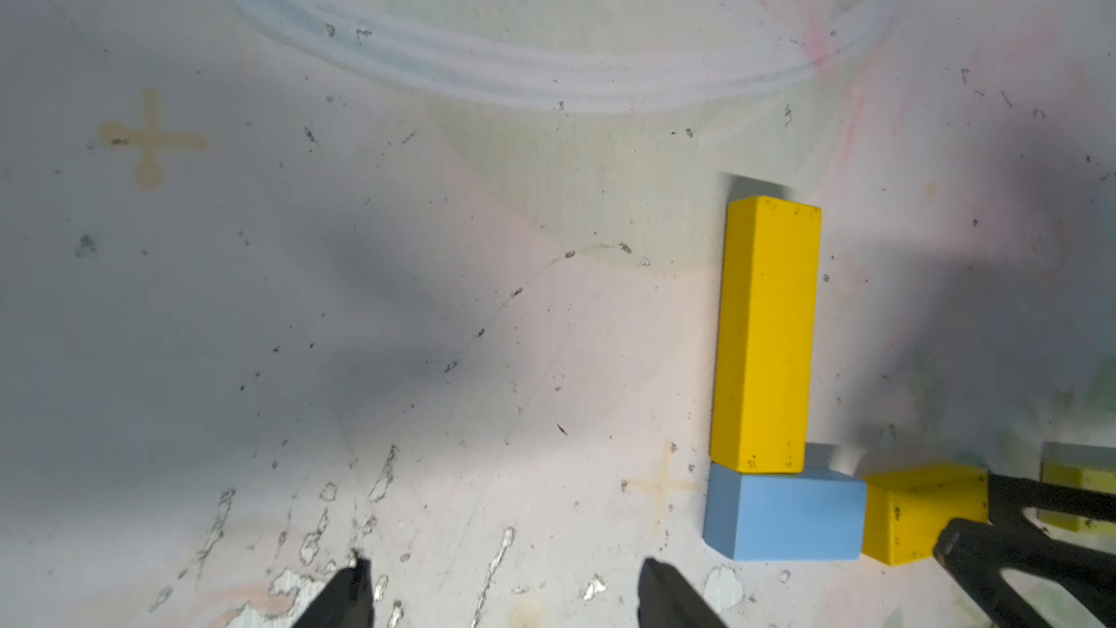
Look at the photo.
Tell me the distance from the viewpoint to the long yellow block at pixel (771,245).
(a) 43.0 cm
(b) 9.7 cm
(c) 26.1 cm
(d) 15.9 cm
(d)
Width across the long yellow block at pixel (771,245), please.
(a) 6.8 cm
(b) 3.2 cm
(b)
